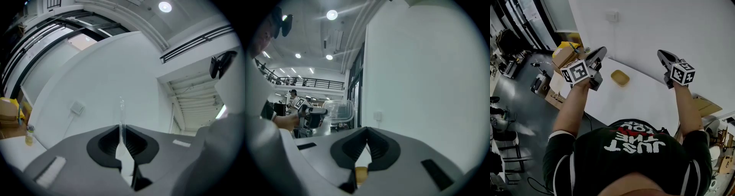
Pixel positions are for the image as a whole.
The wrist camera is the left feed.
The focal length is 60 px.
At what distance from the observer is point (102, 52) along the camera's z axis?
581 millimetres

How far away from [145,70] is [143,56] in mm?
374

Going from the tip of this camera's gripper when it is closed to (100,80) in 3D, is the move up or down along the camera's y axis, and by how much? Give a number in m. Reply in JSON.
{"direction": "up", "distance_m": 0.219}

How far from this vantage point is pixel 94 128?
1.402 feet

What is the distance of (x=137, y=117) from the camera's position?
2.164ft

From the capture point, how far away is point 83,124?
0.39 meters

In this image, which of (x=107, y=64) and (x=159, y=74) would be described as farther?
(x=159, y=74)

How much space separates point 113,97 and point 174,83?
159.9 centimetres

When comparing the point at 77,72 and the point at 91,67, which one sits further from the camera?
the point at 91,67

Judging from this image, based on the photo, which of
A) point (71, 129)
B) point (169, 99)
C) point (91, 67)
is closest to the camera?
point (71, 129)

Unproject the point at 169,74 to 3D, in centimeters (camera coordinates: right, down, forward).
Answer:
(89.2, -43.9, 88.6)

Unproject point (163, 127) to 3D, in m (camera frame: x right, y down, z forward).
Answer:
(0.824, 0.602, 0.959)

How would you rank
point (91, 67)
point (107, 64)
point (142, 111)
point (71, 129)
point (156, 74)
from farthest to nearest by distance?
point (156, 74), point (142, 111), point (107, 64), point (91, 67), point (71, 129)

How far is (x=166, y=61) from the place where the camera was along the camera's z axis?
1410 millimetres

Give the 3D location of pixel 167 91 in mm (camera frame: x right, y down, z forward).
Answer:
(1135, -161, 1220)

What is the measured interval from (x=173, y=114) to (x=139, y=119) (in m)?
2.02

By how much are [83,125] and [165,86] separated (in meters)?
1.61

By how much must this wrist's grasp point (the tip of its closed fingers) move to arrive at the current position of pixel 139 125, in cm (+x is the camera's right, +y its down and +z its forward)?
(20.9, 29.8, 54.5)

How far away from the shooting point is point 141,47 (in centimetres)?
109.0

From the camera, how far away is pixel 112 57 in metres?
0.64

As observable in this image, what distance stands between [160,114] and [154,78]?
2.305 feet

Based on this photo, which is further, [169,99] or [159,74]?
[169,99]

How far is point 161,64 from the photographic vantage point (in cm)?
154.9

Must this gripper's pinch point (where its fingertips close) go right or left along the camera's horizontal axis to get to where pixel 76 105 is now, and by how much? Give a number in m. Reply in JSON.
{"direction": "left", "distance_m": 0.352}

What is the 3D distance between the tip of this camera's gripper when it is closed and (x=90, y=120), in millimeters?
437

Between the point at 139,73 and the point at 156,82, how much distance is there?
520 millimetres

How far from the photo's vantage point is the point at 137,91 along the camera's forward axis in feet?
2.40
